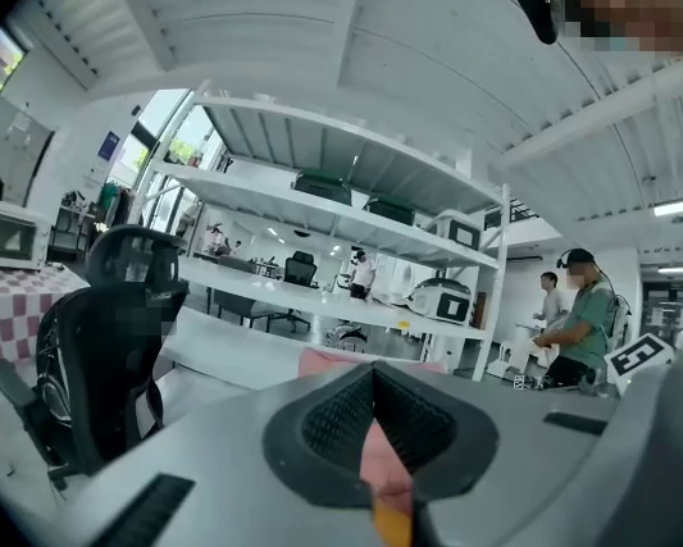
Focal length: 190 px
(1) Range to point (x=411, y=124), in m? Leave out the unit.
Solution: 1.384
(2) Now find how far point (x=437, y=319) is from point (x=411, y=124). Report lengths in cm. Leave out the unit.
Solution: 166.3
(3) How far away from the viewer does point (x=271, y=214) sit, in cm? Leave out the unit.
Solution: 121.1
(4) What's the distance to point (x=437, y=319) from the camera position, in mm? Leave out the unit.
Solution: 1002
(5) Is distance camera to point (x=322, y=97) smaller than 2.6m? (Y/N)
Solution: Y
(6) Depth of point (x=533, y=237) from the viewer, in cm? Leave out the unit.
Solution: 252.0
